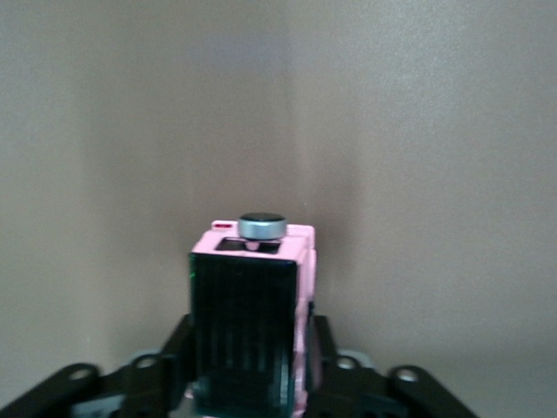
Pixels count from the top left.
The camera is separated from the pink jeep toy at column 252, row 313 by 13 centimetres.
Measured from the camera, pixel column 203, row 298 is 13 centimetres away.
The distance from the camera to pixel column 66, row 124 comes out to 18 centimetres.
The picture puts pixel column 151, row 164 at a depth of 17 centimetres.
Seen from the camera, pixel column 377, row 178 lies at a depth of 16 centimetres.
